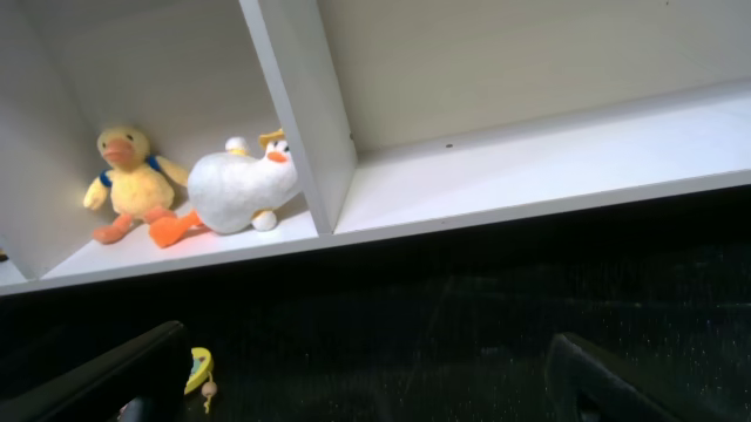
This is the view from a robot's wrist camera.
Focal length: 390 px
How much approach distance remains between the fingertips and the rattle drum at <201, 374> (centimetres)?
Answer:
Looks like 14.6 centimetres.
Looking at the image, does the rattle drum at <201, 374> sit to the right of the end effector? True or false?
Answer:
False.
